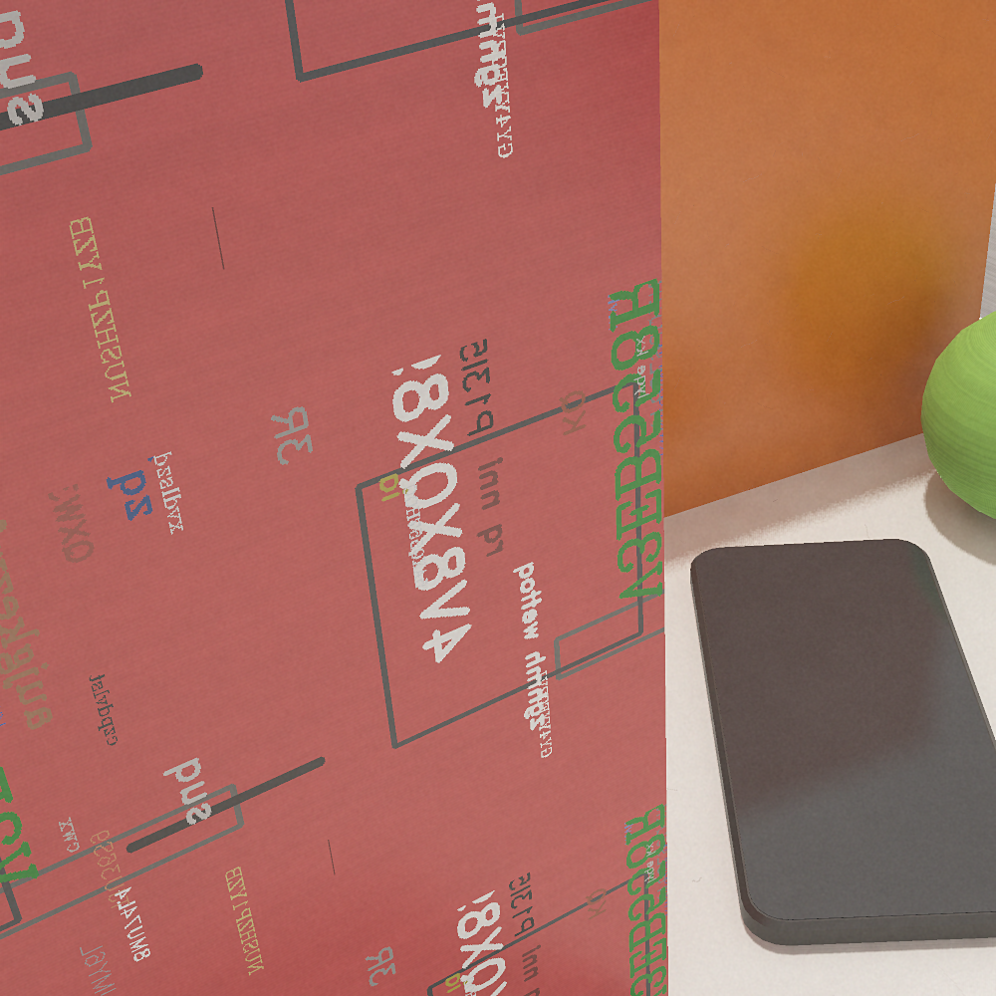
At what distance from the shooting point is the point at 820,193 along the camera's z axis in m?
0.473

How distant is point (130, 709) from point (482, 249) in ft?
0.284

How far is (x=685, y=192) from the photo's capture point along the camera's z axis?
45.2 cm

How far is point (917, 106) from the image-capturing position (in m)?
0.471

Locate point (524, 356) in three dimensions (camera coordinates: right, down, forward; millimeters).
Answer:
(4, -22, 247)

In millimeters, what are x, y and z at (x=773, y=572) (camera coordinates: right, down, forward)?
(82, 22, 472)

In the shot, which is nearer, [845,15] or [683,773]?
[683,773]

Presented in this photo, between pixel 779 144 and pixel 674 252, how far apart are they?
0.140 feet

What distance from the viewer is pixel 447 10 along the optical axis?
0.212 metres

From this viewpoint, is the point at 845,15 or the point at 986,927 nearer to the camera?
the point at 986,927

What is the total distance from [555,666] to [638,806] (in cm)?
4.9

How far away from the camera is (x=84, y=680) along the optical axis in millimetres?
231

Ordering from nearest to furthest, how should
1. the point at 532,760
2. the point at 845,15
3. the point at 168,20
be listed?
the point at 168,20, the point at 532,760, the point at 845,15

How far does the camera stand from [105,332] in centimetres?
20.7

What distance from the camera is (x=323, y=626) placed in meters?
0.251

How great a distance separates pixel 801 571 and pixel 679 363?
0.239 feet

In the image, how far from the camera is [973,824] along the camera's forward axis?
38.5 cm

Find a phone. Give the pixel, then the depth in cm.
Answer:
[847, 744], 41.1 cm
